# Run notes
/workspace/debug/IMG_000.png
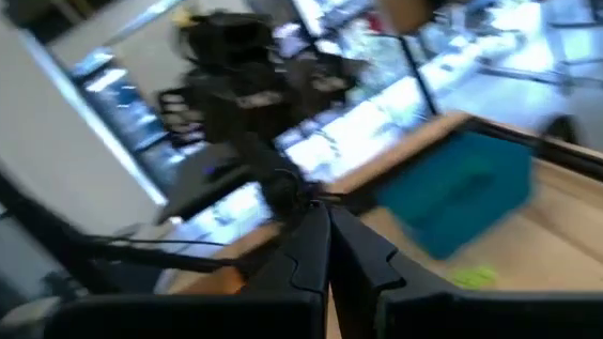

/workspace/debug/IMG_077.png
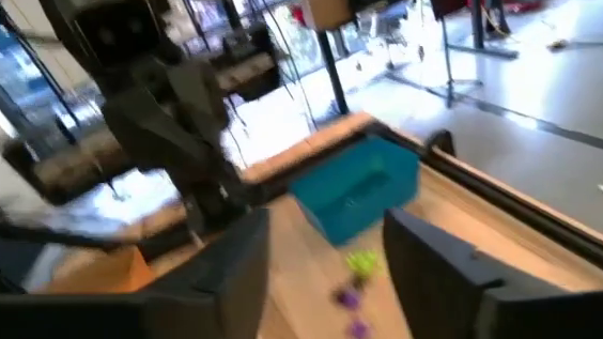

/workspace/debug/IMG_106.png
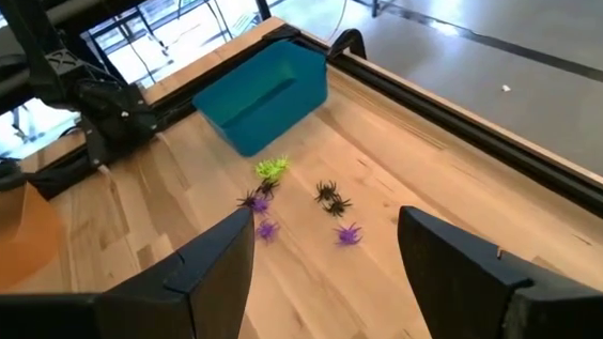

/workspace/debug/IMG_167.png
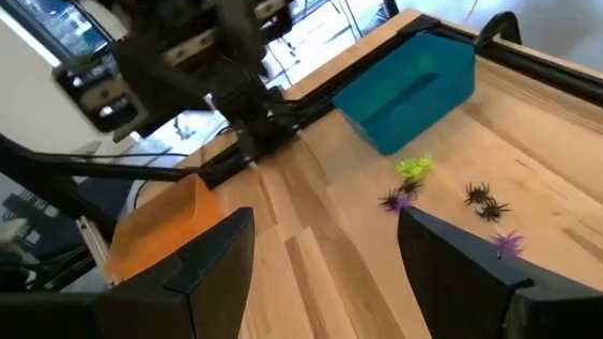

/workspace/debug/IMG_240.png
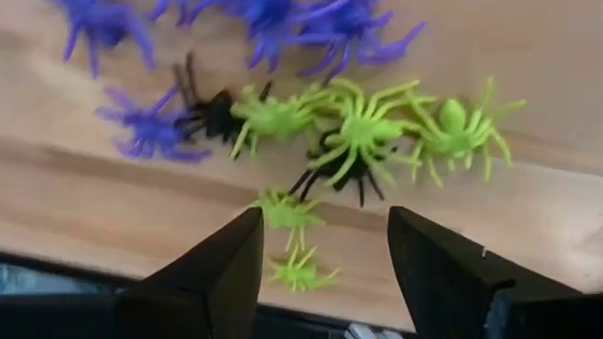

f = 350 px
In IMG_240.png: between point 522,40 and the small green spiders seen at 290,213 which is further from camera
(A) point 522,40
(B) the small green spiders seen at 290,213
(B)
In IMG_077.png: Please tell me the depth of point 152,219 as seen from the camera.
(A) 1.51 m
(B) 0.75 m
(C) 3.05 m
(B)
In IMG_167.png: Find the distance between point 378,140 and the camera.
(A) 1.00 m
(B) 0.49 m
(B)
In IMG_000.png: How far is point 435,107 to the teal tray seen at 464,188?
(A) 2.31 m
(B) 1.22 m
(A)
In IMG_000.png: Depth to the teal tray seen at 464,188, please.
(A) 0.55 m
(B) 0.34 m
(A)
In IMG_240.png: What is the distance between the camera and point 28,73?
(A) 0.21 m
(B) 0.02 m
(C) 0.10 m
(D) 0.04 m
(C)
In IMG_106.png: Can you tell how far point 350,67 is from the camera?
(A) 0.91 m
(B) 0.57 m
(B)
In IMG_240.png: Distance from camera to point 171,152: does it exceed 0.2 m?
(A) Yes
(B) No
(B)
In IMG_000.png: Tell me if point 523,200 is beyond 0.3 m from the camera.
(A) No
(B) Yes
(B)
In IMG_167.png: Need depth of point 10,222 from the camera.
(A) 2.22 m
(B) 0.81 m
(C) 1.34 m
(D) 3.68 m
(C)
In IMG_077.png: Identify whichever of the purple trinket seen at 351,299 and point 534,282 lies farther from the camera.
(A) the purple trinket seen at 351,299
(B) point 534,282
(A)
